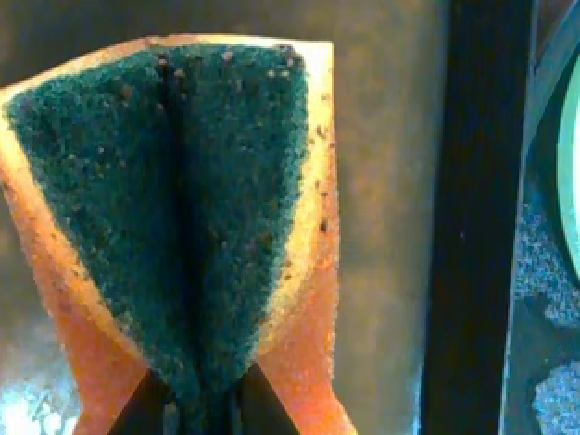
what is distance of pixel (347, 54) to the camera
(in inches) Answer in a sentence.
Pixel (347, 54) lies at roughly 7.4 in from the camera.

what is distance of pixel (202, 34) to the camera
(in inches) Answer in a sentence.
Pixel (202, 34) lies at roughly 7.0 in from the camera.

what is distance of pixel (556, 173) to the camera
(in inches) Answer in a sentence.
Pixel (556, 173) lies at roughly 7.8 in from the camera.

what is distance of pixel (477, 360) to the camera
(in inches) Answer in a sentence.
Pixel (477, 360) lies at roughly 7.0 in from the camera.

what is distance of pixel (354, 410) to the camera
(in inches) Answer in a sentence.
Pixel (354, 410) lies at roughly 7.7 in from the camera.

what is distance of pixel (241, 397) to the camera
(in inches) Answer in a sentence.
Pixel (241, 397) lies at roughly 3.2 in from the camera.

